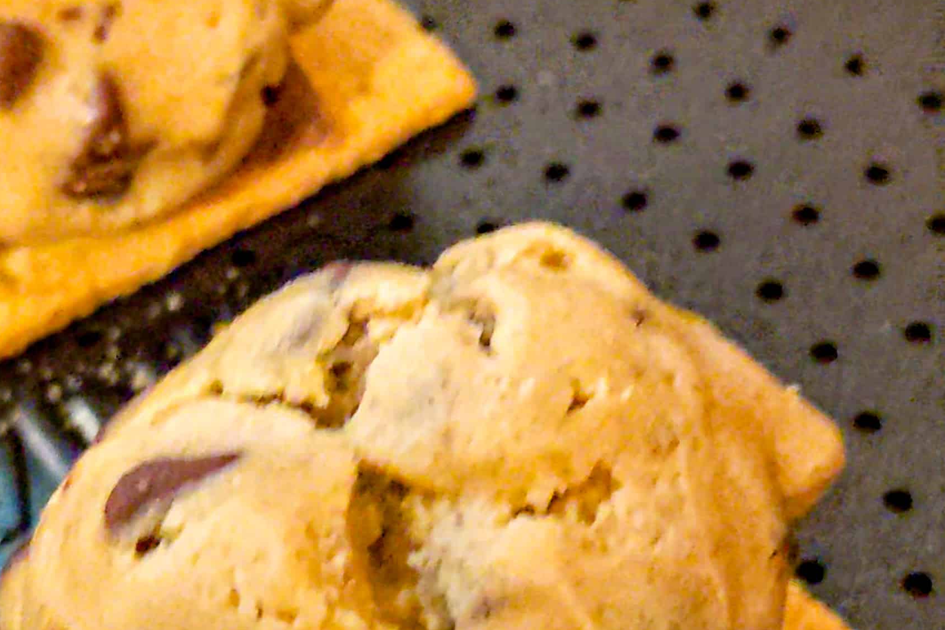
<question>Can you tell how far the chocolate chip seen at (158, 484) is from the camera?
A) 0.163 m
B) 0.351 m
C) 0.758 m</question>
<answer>A) 0.163 m</answer>
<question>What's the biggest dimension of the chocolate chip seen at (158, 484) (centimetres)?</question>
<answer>1.2 cm</answer>
